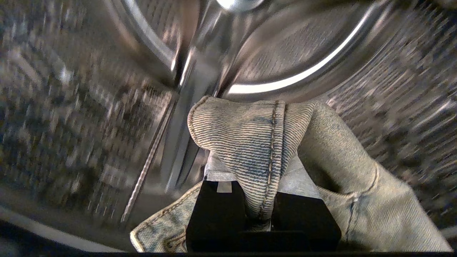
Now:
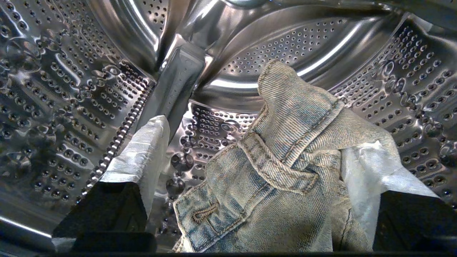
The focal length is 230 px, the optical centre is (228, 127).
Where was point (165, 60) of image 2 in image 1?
[183, 74]
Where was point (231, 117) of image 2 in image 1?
hidden
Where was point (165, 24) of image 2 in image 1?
[179, 41]
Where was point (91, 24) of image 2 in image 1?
[115, 52]
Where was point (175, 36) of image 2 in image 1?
[190, 50]
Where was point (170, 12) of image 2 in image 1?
[182, 28]
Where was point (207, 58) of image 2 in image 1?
[222, 65]
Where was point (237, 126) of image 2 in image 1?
hidden
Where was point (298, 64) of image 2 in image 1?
[315, 56]
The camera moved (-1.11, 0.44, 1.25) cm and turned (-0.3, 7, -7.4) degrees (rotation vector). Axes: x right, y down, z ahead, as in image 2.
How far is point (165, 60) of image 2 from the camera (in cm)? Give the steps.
Same point in image 1: (183, 74)
Lens distortion: small
Corrected for the turn = (183, 74) rotated by (0.3, -7, 7.4) degrees = (161, 64)
Parallax in x = 161 - 165 = -4 px, too small to triangulate
Depth ≈ 51.2 cm
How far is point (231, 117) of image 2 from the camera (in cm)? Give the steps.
Same point in image 1: hidden, so can't triangulate
Depth ≈ 52.3 cm
